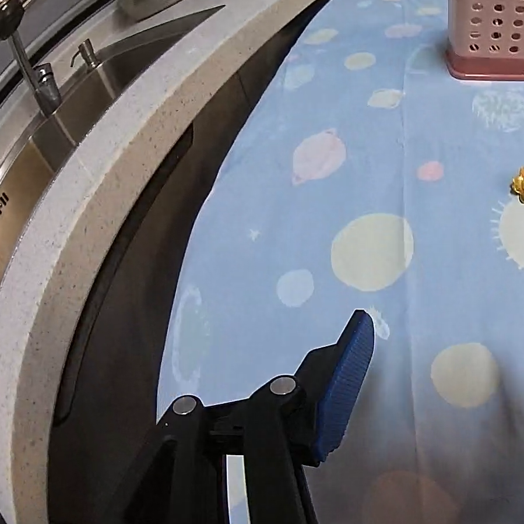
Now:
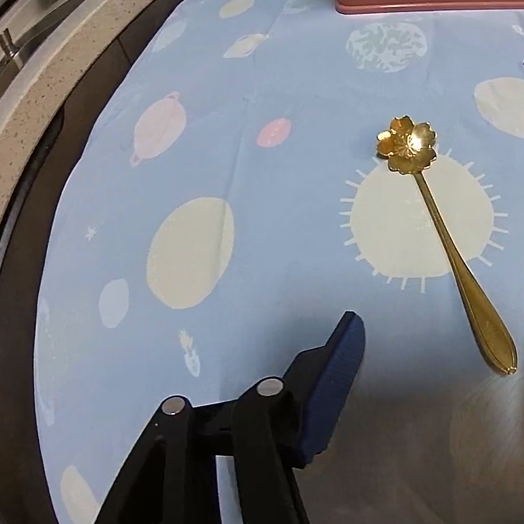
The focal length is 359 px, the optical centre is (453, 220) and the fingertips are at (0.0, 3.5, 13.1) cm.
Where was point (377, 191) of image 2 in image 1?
[514, 216]
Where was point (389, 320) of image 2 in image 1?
out of view
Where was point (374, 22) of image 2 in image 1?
[487, 89]
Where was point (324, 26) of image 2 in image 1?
[448, 89]
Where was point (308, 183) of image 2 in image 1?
[465, 208]
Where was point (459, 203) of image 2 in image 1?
out of view
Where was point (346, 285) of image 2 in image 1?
[500, 276]
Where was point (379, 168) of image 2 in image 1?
[513, 201]
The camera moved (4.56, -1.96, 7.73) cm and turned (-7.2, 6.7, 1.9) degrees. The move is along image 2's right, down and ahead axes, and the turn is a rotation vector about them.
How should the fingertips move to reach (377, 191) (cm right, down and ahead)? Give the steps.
Same point in image 1: (514, 216)
Lens distortion: small
Corrected for the turn = (514, 216) rotated by (7.2, -6.7, -1.9) degrees = (471, 170)
Parallax in x = 471 - 377 = 94 px
Pixels from centre = 471 - 453 = 18 px
Depth = (focal length × move right - pixels from centre × move ahead) / parallax = (359 × 4.56 - 18 × 7.73) / 94 = (1637.04 - 139.14) / 94 = 1497.9 / 94 = 15.9 cm
Right of the camera = (x - centre x) × depth / focal length = (377 - 453) × 15.9 / 359 = -3.4 cm
Down from the camera = (y - centre y) × depth / focal length = (191 - 220) × 15.9 / 359 = -1.3 cm
From the fingertips = (right, down, depth) - fingertips = (-3.4, -1.3, 15.9) - (0.0, 3.5, 13.1) = (-3.4, -4.8, 2.8) cm
Would closing now pinch that exact spot? no
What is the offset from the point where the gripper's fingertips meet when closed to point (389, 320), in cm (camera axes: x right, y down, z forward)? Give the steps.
Same point in image 1: out of view, so can't triangulate
Depth by eye ≈ 12.8 cm
Right of the camera ≈ -2.4 cm
Down from the camera ≈ 3.7 cm
From the fingertips = (right, down, depth) - fingertips = (-2.4, 3.7, 12.8) - (0.0, 3.5, 13.1) = (-2.4, 0.2, -0.3) cm
Would closing now pinch that exact spot? maybe
